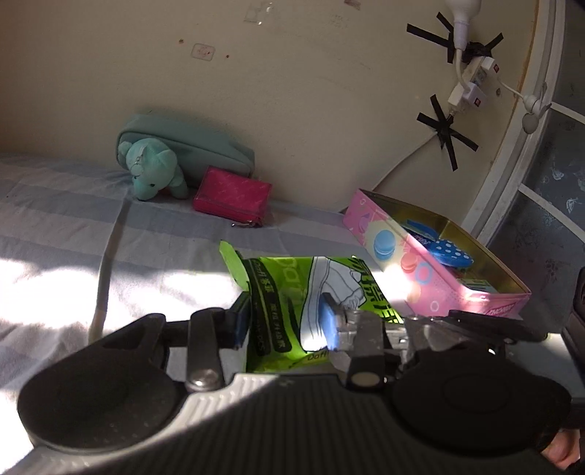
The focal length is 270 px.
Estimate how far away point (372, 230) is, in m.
0.40
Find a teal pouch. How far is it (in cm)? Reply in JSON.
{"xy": [190, 143], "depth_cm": 33.5}
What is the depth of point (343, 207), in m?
0.52
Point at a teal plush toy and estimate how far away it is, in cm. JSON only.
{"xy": [154, 168], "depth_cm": 27.9}
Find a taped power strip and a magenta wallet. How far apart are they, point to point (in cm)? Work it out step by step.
Taped power strip: pixel (471, 77), depth ≈ 36.4 cm
Magenta wallet: pixel (234, 196), depth ≈ 34.8 cm
Gap in the image plane ≈ 49.8 cm
Depth gap = 36.4 - 34.8 = 1.6 cm
Total distance = sqrt(gap in the image plane^2 + depth gap^2) = sqrt(49.8^2 + 1.6^2) = 49.8 cm
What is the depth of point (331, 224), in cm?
45.4
